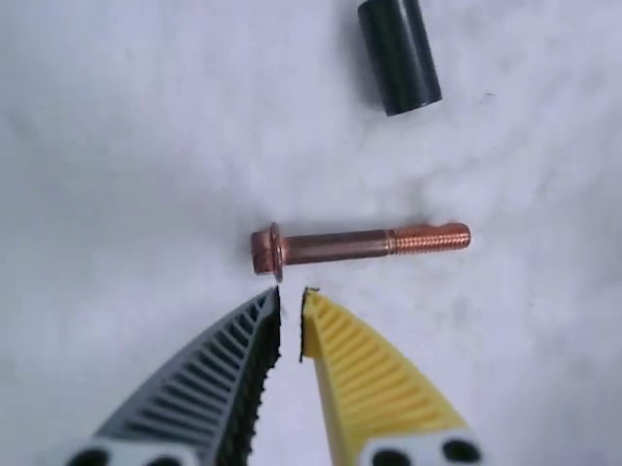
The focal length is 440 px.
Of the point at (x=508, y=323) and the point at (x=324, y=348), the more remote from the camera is the point at (x=508, y=323).
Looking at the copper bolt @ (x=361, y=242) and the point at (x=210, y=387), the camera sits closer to the point at (x=210, y=387).
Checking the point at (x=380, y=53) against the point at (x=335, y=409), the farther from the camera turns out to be the point at (x=380, y=53).
